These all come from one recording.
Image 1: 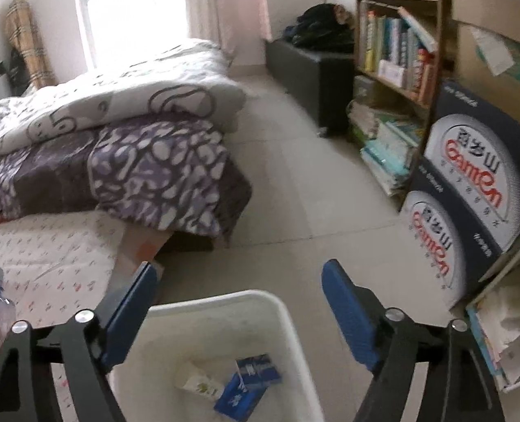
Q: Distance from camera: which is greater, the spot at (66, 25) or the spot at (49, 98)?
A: the spot at (66, 25)
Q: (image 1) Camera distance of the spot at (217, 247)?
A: ~27.3 inches
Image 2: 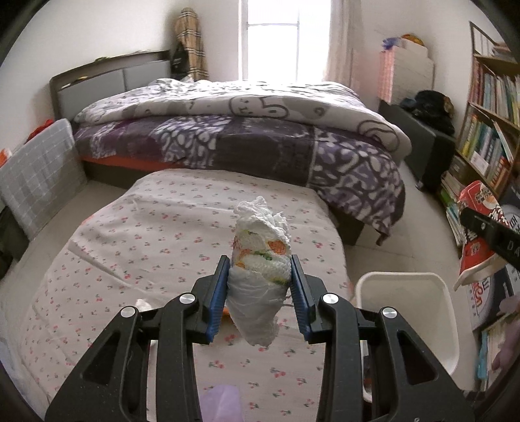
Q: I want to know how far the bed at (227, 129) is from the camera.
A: ~21.8 inches
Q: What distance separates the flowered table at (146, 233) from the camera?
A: ~14.1 inches
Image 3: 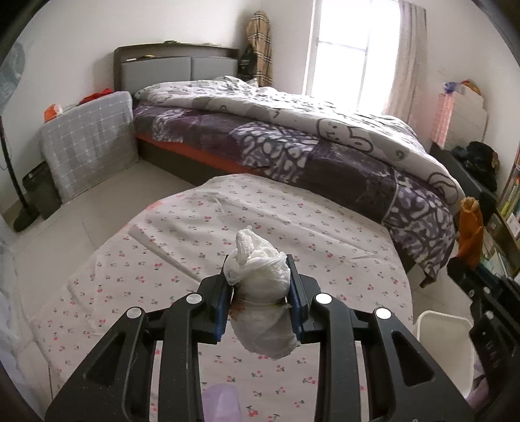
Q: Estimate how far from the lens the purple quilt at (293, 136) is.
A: ~25.2 inches
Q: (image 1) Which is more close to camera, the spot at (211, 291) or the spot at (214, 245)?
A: the spot at (211, 291)
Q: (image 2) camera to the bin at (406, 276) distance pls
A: ~11.2 inches
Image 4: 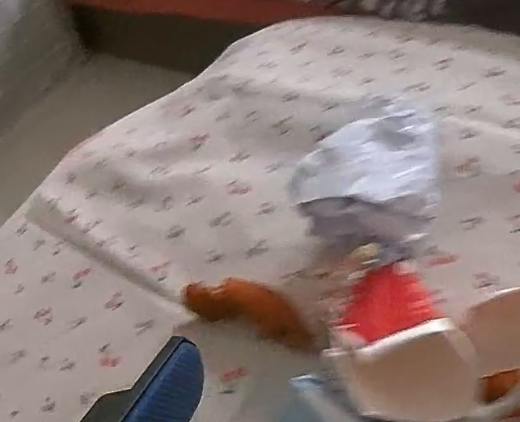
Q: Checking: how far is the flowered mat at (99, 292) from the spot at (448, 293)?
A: ~9.3 inches
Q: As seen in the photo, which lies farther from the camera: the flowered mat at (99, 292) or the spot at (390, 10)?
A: the spot at (390, 10)
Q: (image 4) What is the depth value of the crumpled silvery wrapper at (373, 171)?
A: ~10.1 inches
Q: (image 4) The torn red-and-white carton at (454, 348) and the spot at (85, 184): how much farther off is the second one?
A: ~10.3 inches
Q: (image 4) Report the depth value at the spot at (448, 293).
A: ~10.2 inches
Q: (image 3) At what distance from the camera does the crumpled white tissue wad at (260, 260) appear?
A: ~3.6 inches
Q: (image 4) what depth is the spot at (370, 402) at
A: ~6.9 inches
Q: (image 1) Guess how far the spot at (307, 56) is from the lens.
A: ~38.2 inches
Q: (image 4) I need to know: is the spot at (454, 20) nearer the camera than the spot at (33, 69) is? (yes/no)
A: yes
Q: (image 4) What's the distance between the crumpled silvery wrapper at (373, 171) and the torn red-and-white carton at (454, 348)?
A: ~4.5 inches
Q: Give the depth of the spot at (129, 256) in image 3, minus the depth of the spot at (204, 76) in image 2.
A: -73.9 inches
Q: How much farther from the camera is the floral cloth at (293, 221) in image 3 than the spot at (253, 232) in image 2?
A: 12.6 inches
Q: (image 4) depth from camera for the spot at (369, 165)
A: ~10.2 inches
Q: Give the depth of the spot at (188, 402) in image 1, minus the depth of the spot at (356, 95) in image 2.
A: -33.9 inches
